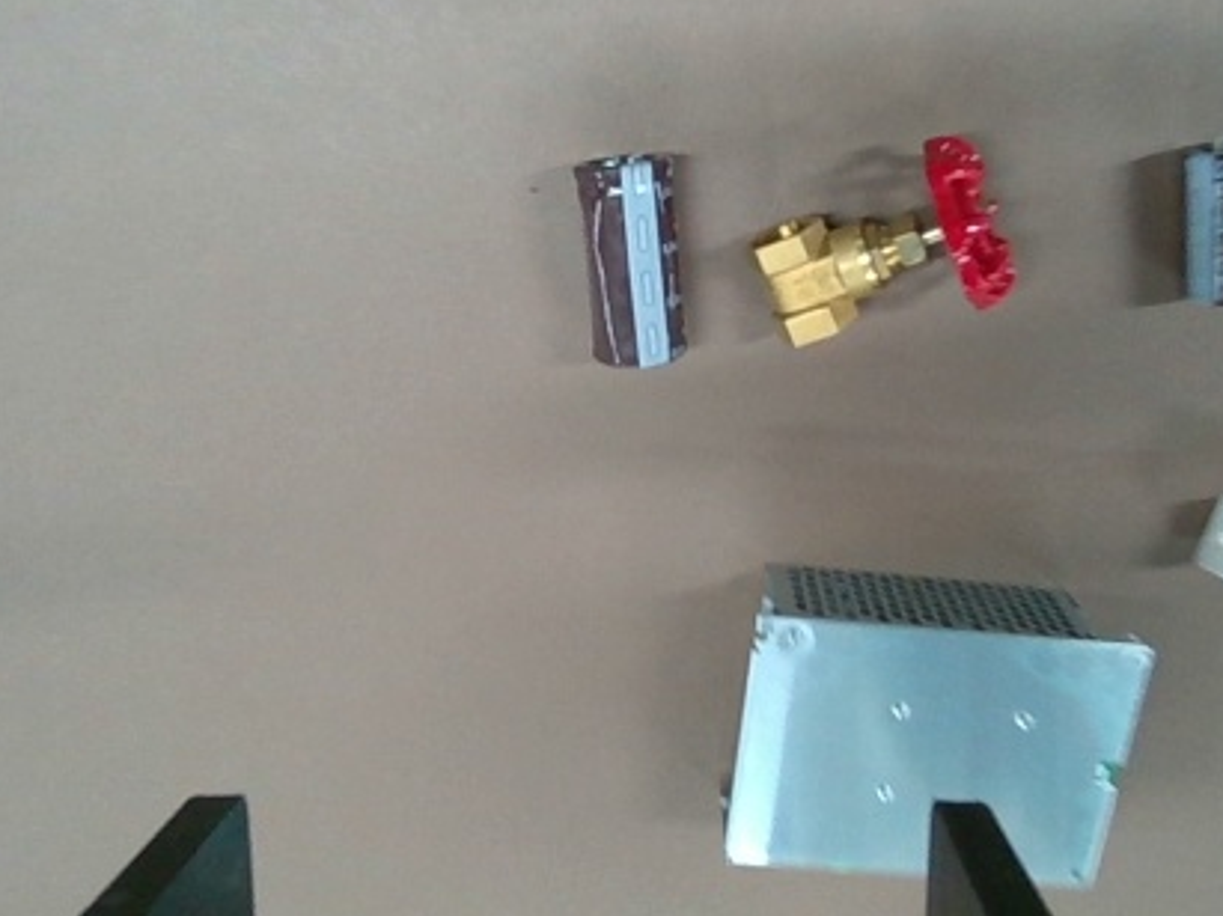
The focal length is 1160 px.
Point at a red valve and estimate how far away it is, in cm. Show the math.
Location: (986, 269)
Endpoints: (943, 137), (995, 305)
Span in pixels = √((995 − 943)² + (305 − 137)²) = 176 px
Real span ≈ 5.1 cm
Distance from the camera = focal length × real span / span in pixels = 1160 × 5.1 / 176 = 33.6 cm
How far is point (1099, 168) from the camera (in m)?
0.361
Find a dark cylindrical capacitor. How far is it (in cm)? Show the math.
Location: (629, 215)
Endpoints: (624, 155), (636, 366)
Span in pixels = √((636 − 624)² + (366 − 155)²) = 211 px
Real span ≈ 6.3 cm
Distance from the camera = focal length × real span / span in pixels = 1160 × 6.3 / 211 = 34.6 cm
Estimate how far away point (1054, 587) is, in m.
0.408
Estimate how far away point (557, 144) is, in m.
0.358
